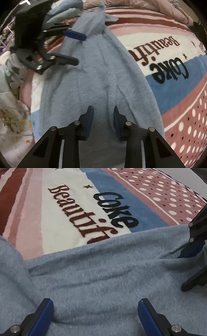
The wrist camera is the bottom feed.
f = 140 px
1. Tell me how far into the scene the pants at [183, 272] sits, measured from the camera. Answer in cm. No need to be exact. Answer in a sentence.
The z-distance from the camera to the pants at [183, 272] is 17 cm.
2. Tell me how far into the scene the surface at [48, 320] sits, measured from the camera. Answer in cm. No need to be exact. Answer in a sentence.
The z-distance from the camera to the surface at [48, 320] is 9 cm.
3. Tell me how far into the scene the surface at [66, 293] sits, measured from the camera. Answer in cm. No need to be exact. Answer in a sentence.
The z-distance from the camera to the surface at [66, 293] is 14 cm.
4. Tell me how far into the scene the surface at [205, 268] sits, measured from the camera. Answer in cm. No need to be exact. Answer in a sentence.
The z-distance from the camera to the surface at [205, 268] is 14 cm.
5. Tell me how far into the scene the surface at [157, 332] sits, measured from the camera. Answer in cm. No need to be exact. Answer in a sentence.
The z-distance from the camera to the surface at [157, 332] is 7 cm.
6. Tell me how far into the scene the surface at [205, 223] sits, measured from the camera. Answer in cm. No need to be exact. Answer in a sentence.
The z-distance from the camera to the surface at [205, 223] is 16 cm.
